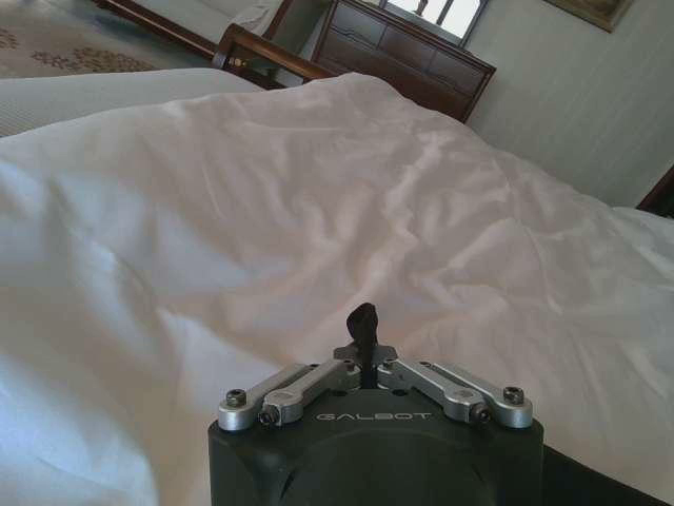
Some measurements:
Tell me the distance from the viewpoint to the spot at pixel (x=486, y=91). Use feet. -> 10.1
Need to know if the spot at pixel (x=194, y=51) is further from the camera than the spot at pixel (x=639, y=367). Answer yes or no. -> Yes
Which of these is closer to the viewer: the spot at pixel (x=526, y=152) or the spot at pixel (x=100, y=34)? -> spot at pixel (x=100, y=34)
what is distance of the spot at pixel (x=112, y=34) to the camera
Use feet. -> 9.0
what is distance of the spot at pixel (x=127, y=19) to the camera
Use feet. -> 9.4
